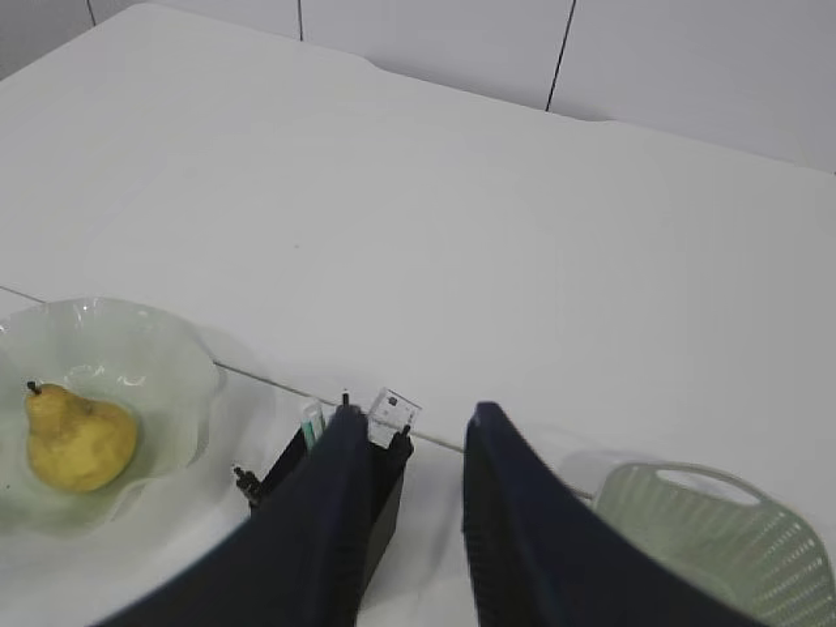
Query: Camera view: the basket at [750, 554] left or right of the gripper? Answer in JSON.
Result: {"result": "right"}
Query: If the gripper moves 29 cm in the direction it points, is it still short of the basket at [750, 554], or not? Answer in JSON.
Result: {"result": false}
